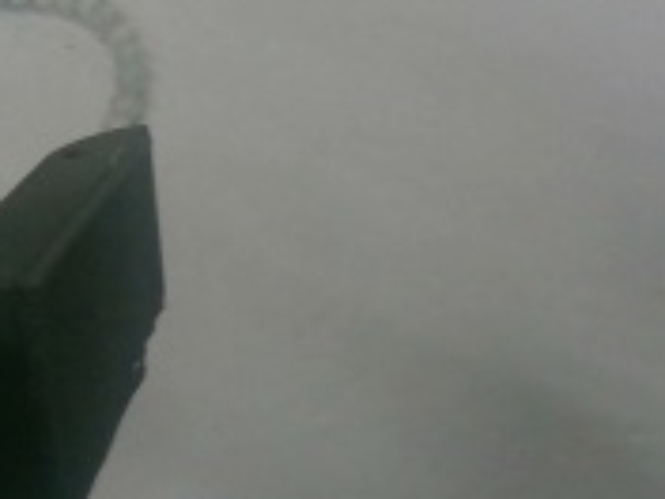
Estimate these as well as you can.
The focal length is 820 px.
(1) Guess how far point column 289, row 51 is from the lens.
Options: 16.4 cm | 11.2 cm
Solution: 16.4 cm
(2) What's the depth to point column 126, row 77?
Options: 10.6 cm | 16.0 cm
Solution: 16.0 cm
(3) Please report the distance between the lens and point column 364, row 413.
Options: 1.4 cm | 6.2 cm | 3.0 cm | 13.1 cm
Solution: 13.1 cm
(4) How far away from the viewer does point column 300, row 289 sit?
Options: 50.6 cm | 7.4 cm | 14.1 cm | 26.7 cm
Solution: 14.1 cm
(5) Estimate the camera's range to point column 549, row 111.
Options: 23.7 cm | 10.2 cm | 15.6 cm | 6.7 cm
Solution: 15.6 cm
